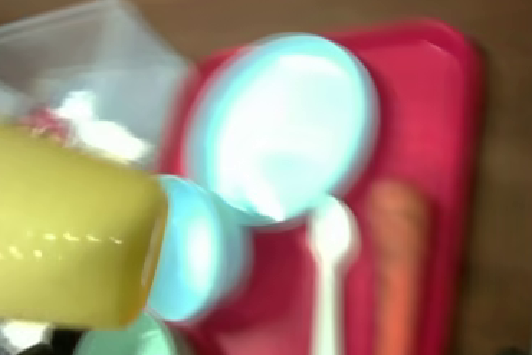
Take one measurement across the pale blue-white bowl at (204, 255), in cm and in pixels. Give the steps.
Real span ≈ 10.4 cm
Opposite edges: (194, 319), (207, 192)
Apparent span = √((207 − 194)² + (319 − 192)²) = 128 px
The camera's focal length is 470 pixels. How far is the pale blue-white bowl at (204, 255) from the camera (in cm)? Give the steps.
Distance = focal length × real span ÷ apparent span = 470 × 10.4 ÷ 128 = 38.2 cm
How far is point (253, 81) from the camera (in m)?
0.47
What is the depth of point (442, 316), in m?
0.30
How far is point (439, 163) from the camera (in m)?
0.34
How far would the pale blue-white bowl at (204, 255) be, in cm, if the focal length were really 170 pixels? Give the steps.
Distance = focal length × real span ÷ apparent span = 170 × 10.4 ÷ 128 = 13.8 cm
